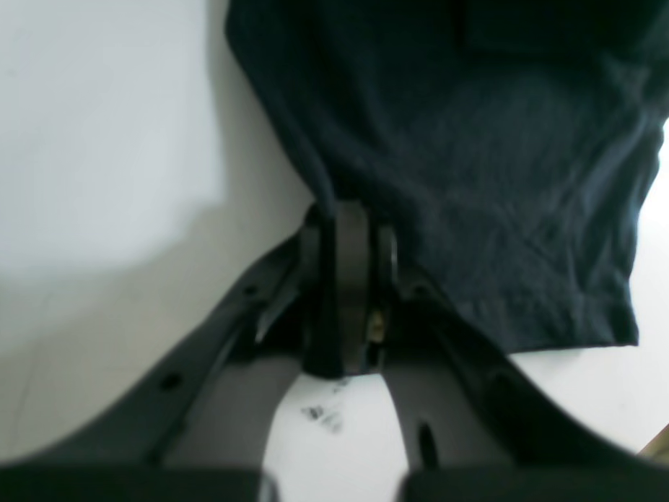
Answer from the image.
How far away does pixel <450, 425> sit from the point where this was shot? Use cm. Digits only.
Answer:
6.8
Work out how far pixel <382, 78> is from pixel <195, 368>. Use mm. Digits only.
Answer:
100
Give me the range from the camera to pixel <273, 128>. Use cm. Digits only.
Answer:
10.9
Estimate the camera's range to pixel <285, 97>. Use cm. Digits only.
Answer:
11.1
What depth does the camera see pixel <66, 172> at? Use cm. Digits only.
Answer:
9.2
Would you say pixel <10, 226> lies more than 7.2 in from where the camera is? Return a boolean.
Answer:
False
